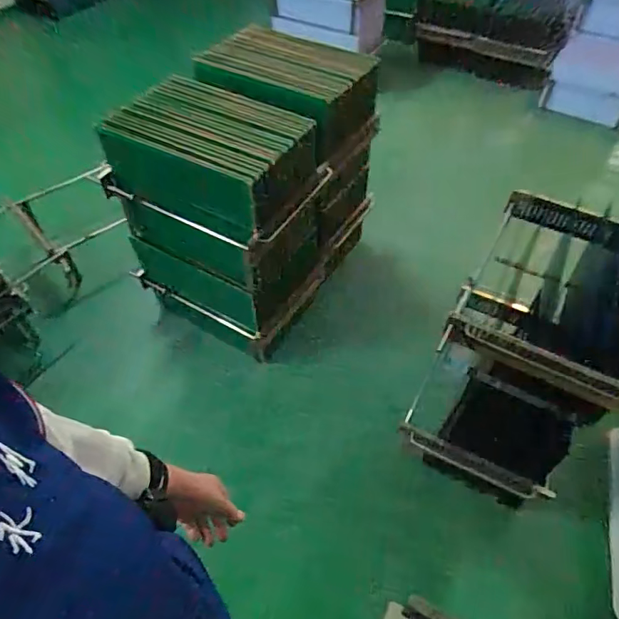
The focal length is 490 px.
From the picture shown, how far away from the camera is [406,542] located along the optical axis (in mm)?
1580

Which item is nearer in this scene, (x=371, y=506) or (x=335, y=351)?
(x=371, y=506)

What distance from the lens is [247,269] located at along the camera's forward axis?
158.1 centimetres

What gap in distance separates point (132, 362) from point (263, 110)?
1146mm

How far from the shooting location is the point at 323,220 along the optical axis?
5.820 feet

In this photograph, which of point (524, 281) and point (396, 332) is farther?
point (396, 332)

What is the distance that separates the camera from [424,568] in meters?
1.529

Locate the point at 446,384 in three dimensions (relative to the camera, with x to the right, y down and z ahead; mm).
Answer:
(477, 262, 1693)

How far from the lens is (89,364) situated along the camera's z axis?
201.0cm

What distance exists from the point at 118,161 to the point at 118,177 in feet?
0.194

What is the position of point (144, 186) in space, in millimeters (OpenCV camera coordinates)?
(-465, -347, 1372)

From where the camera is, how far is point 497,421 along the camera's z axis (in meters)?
1.357

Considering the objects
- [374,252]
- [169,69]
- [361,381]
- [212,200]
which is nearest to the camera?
[212,200]

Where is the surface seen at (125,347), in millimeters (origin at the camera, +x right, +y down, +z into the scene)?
(-754, 156, 1991)

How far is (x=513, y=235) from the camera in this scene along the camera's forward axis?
1.533m

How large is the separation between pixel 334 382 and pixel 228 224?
2.621 ft

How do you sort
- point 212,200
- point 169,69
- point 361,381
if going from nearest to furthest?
1. point 212,200
2. point 169,69
3. point 361,381

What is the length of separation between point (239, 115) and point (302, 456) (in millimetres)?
1189

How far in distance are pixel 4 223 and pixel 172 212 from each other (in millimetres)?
1114

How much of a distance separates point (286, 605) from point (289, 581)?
6.9 cm

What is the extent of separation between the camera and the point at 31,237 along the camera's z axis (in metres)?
2.065

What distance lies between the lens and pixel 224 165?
49.92 inches

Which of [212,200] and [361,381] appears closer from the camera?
[212,200]
